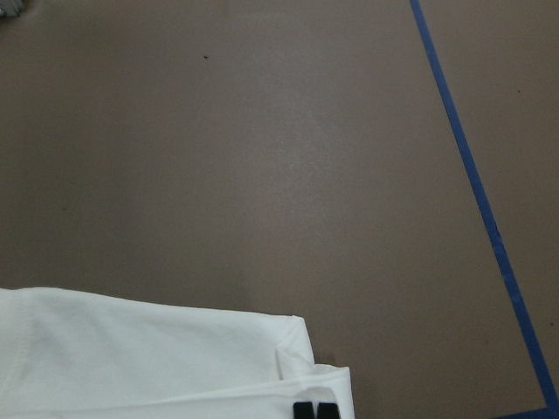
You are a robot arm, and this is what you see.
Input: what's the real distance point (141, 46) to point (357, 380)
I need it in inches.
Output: About 12.7 in.
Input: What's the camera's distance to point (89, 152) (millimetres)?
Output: About 312 mm.
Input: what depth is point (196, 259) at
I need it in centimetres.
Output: About 28.9 cm.
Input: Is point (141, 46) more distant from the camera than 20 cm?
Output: Yes.
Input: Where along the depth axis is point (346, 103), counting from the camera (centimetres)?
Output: About 35.5 cm.
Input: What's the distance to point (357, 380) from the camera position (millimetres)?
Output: About 268 mm.
